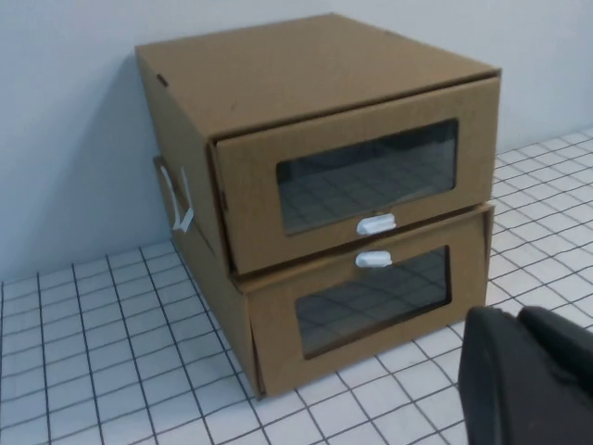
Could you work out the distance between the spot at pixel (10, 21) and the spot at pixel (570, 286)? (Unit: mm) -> 743 mm.
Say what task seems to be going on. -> possibly opening a cabinet door
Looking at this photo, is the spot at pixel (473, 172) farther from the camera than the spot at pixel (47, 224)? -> No.
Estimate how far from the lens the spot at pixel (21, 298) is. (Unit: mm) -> 792 mm.
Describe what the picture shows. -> A brown, cardboard-like cabinet with two dark-windowed fronts and white handles stands on a white tiled floor against a pale wall, with a dark blurry shape at the lower right.
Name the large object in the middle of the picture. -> a brown cardboard-like cabinet
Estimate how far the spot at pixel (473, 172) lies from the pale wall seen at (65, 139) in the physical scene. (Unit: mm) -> 528 mm.
